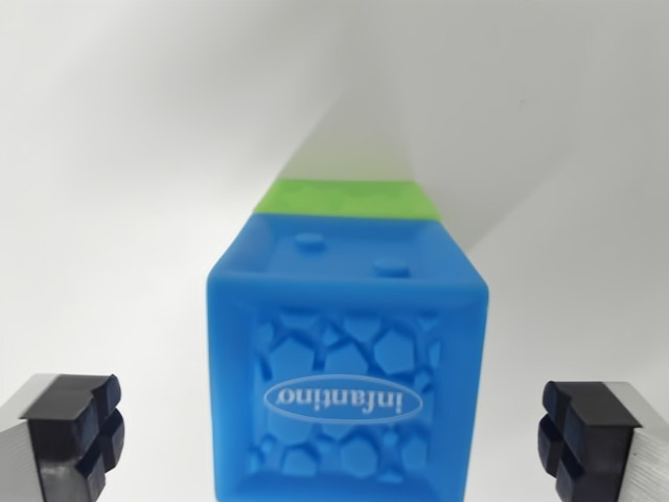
1. Taking depth into account, what's the distance between pixel column 43, row 160 and pixel column 118, row 256?
A. 7.8 cm
B. 4.3 cm
B. 4.3 cm
2. So is pixel column 527, row 409 further from the camera than 32 cm, would you say?
A. No
B. Yes
A. No
3. I want to know how far pixel column 475, row 343 is from the camera.
A. 17.1 cm
B. 10.5 cm
B. 10.5 cm
4. Need depth of pixel column 43, row 160 from the camera.
A. 30.2 cm
B. 19.4 cm
B. 19.4 cm
